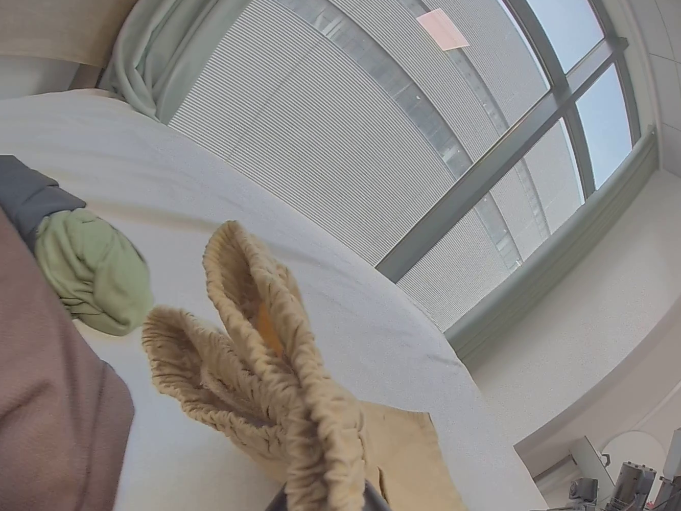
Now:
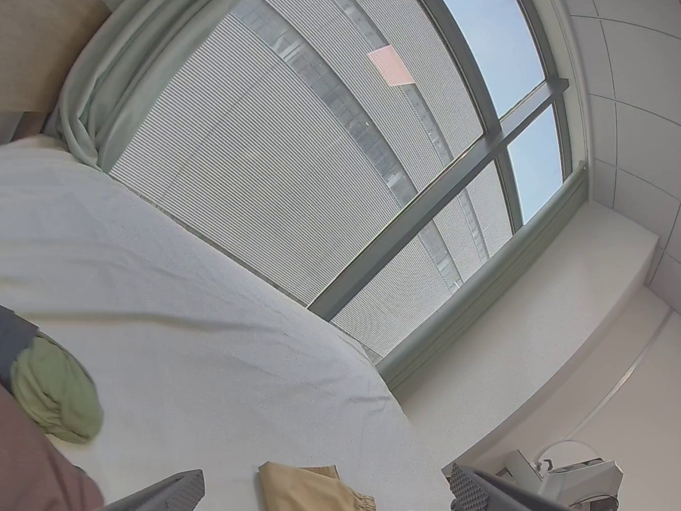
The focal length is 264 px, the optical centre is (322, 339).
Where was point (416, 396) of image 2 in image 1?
[480, 373]
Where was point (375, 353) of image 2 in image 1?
[439, 324]
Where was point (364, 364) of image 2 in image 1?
[433, 328]
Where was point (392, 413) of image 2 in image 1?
[466, 380]
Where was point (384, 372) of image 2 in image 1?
[449, 344]
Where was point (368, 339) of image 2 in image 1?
[433, 308]
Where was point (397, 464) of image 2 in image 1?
[478, 431]
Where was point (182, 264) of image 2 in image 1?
[248, 202]
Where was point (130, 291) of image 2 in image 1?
[195, 206]
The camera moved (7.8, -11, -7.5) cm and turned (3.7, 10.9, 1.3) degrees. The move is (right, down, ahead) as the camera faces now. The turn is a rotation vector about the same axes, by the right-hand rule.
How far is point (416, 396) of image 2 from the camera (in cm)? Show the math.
Same point in image 1: (480, 373)
Lens distortion: too large to triangulate
Depth ≈ 211.9 cm
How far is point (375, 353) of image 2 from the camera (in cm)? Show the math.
Same point in image 1: (439, 324)
Lens distortion: too large to triangulate
Depth ≈ 202.2 cm
